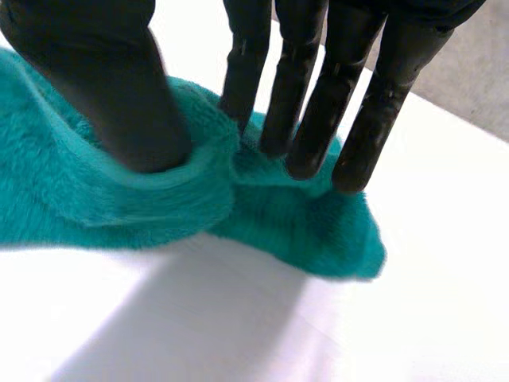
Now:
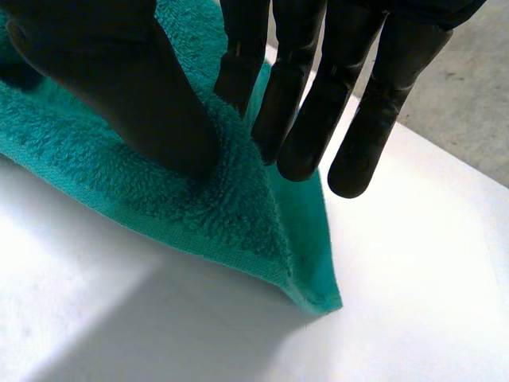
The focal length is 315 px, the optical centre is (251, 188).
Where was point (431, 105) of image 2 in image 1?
[500, 100]
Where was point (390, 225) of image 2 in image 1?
[478, 240]
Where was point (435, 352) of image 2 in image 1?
out of view
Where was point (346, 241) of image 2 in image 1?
[440, 262]
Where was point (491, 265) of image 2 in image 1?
out of view
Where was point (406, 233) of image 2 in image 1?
[496, 248]
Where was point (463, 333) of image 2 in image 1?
out of view
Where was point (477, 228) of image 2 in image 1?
out of view
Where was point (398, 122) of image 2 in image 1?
[461, 118]
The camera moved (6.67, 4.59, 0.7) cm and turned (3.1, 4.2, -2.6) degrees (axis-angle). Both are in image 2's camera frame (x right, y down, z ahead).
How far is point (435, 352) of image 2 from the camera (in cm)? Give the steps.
Match in image 1: out of view, so can't triangulate
Depth ~ 26.1 cm
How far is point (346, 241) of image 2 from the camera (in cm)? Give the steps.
Match in image 1: (440, 262)
Lens distortion: small
With the camera's turn undone = (440, 262) rotated by (-3.1, -4.2, 2.6) degrees = (409, 285)
Disparity in x = 409 - 346 = 63 px
Pixels from centre = 409 - 251 = 158 px
Depth = (focal length * move right - pixels from centre * move ahead) / disparity = (315 * 6.67 - 158 * 0.7) / 63 = (2101.05 - 110.6) / 63 = 1990.45 / 63 = 31.6 cm
